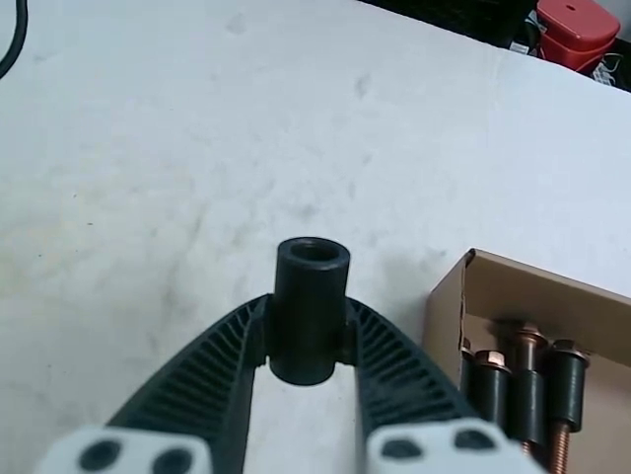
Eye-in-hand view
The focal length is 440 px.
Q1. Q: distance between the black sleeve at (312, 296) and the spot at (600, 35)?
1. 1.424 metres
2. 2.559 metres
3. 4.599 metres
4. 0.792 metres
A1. 1

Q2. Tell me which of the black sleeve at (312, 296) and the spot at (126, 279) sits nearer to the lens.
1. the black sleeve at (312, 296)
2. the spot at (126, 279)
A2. 1

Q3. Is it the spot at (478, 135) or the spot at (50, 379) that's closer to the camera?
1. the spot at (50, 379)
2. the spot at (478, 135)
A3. 1

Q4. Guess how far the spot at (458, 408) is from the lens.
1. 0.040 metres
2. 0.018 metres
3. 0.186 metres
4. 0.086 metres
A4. 4

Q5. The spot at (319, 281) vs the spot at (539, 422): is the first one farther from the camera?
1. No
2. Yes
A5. 1

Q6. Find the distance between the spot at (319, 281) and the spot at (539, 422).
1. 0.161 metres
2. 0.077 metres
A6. 1

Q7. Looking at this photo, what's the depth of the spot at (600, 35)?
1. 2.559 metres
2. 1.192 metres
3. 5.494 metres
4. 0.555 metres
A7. 2

